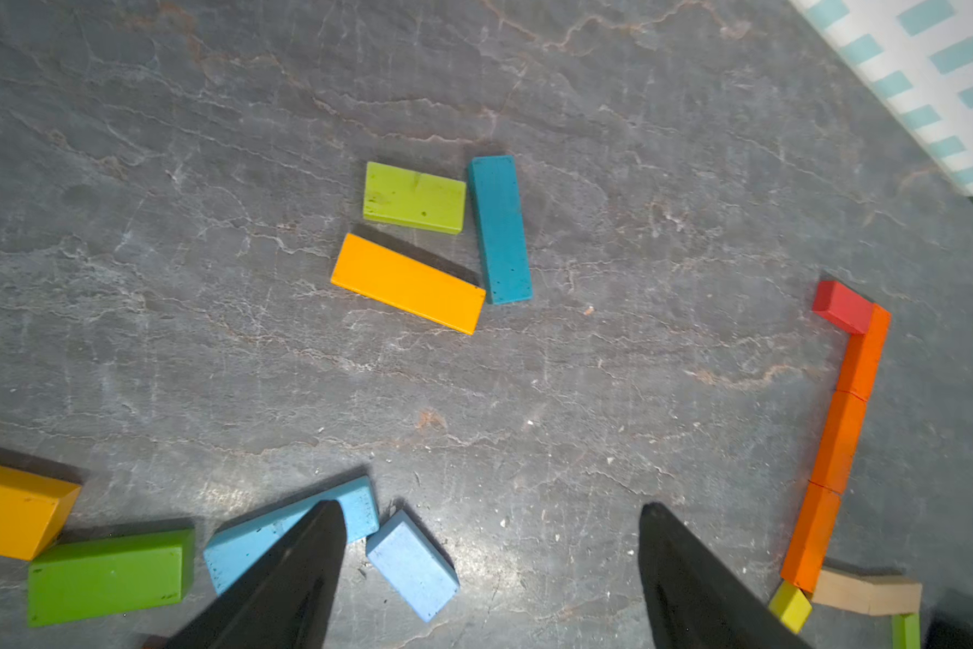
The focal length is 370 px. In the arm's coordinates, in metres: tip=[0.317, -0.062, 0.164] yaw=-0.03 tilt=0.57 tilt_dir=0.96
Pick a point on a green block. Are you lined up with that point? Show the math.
Green block: pixel (113, 575)
Spot straight below the gripper: (409, 398)
Error right in the image ≈ -0.148 m
Error up in the image ≈ -0.070 m
Image right, in the arm's axes = (cos(yaw), sin(yaw)) = (cos(-0.03), sin(-0.03)) = (1.000, -0.030)
Image up, in the arm's axes = (-sin(yaw), cos(yaw)) = (0.030, 1.000)
Move = error right × image right + error up × image up = -0.148 × (1.000, -0.030) + (-0.070) × (0.030, 1.000) = (-0.150, -0.066) m
Goal = tip + move = (0.317, -0.062) + (-0.150, -0.066) = (0.167, -0.128) m
Length of the move = √((-0.150)² + (-0.066)²) = 0.164 m
Lined up (within 0.02 m)? 0.164 ≥ 0.02, so no
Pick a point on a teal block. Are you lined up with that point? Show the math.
Teal block: pixel (491, 170)
Spot straight below the gripper: (409, 398)
Error right in the image ≈ 0.051 m
Error up in the image ≈ 0.140 m
Image right, in the arm's axes = (cos(yaw), sin(yaw)) = (cos(-0.03), sin(-0.03)) = (1.000, -0.030)
Image up, in the arm's axes = (-sin(yaw), cos(yaw)) = (0.030, 1.000)
Move = error right × image right + error up × image up = 0.051 × (1.000, -0.030) + 0.140 × (0.030, 1.000) = (0.055, 0.138) m
Goal = tip + move = (0.317, -0.062) + (0.055, 0.138) = (0.372, 0.076) m
Length of the move = √(0.055² + 0.138²) = 0.149 m
Lined up (within 0.02 m)? 0.149 ≥ 0.02, so no
